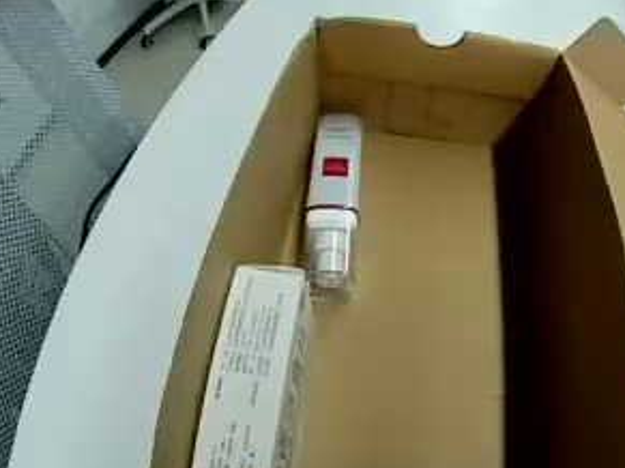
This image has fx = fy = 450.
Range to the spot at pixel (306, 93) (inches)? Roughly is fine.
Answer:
approximately 10 inches
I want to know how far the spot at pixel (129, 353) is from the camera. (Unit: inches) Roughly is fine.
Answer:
approximately 9 inches
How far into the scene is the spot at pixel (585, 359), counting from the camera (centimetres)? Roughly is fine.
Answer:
approximately 15 centimetres
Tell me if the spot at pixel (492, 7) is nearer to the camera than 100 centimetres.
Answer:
yes
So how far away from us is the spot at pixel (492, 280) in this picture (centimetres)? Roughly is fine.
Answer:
approximately 24 centimetres
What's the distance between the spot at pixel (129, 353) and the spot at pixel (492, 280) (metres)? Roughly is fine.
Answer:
approximately 0.21 metres
